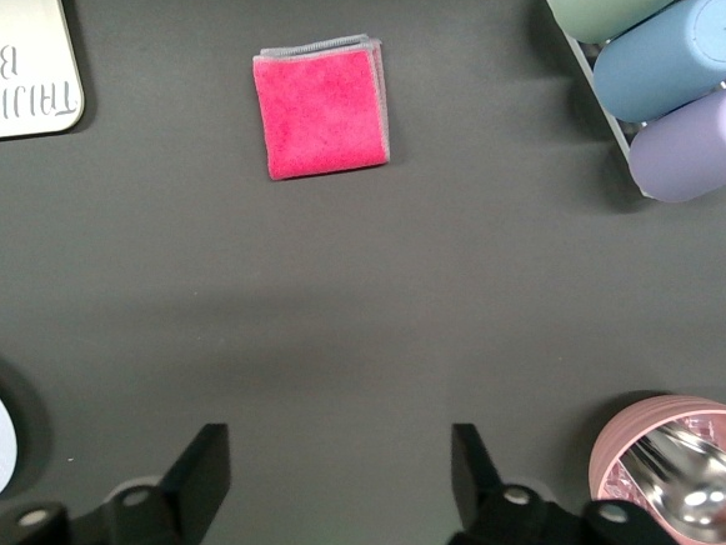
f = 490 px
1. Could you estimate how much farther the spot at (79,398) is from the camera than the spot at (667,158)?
Approx. 18.0 cm
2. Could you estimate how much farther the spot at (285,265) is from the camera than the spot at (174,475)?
Approx. 40.2 cm
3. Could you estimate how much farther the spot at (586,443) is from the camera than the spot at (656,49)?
Approx. 19.9 cm
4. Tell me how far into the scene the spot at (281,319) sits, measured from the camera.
Approx. 53.8 cm
